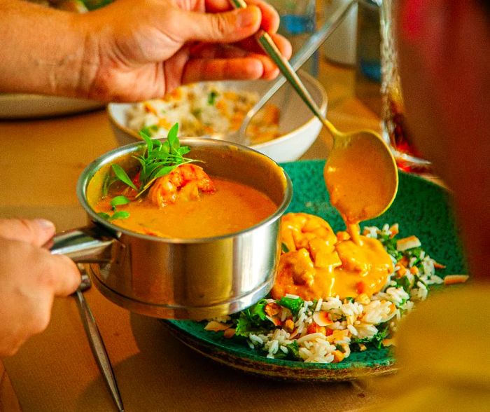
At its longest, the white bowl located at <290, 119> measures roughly 195 mm.
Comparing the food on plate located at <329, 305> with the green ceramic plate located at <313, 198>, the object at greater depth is the green ceramic plate.
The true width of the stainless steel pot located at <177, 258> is 131 mm.
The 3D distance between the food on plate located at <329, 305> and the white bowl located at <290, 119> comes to 357 mm.
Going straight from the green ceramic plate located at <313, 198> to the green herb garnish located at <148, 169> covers 186 mm.
